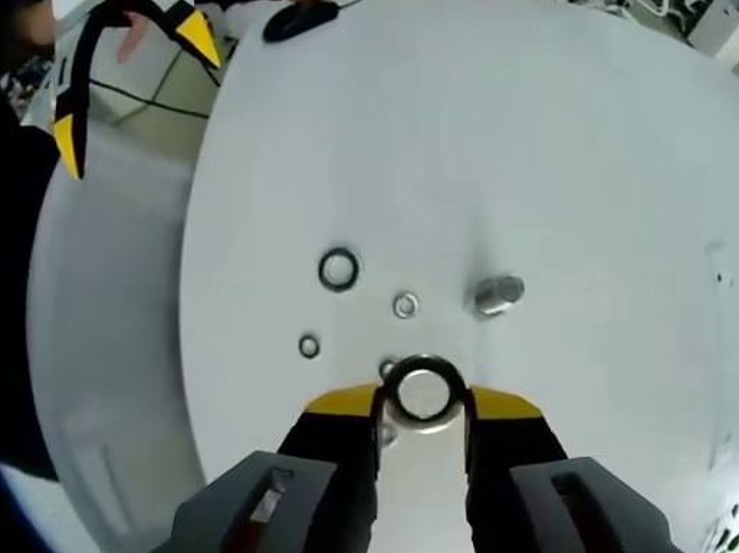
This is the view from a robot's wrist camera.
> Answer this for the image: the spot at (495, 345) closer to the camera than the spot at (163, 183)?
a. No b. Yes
b
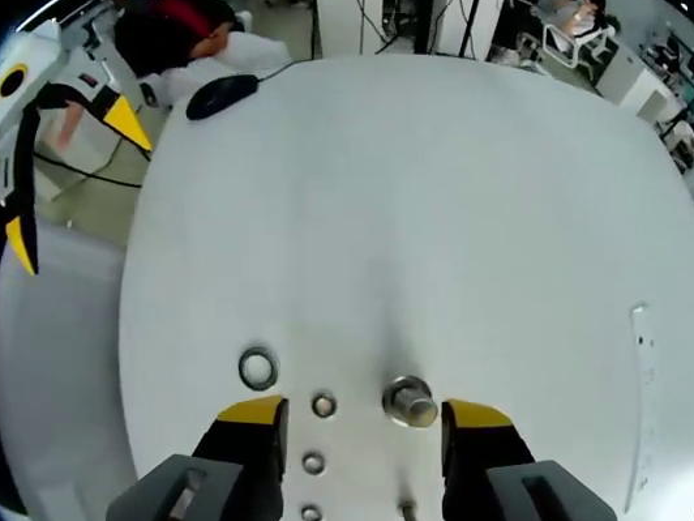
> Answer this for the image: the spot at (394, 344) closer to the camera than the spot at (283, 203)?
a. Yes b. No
a
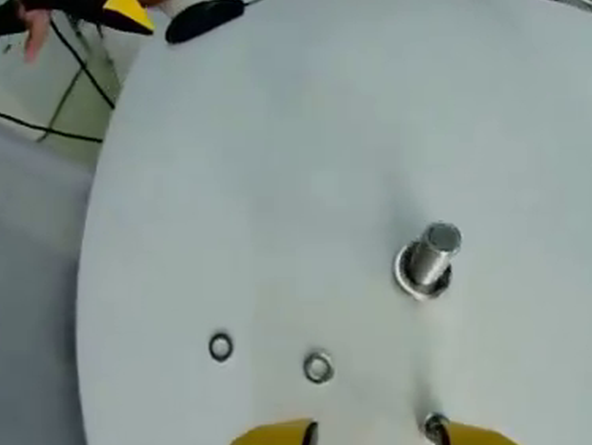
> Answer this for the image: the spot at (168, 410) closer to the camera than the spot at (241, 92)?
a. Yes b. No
a
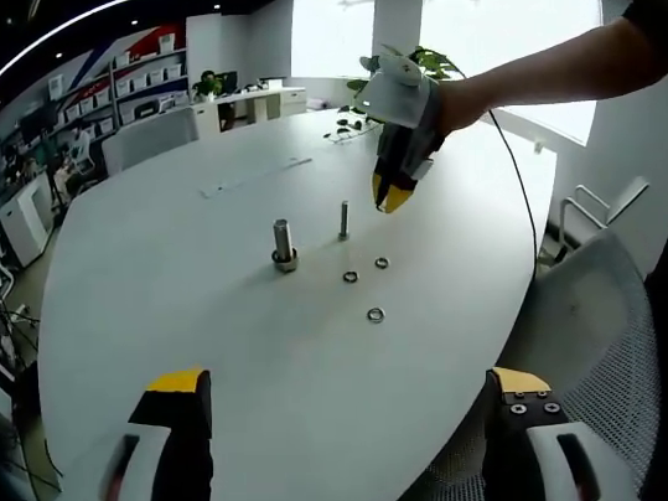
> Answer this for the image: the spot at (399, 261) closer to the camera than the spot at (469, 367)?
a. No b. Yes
a
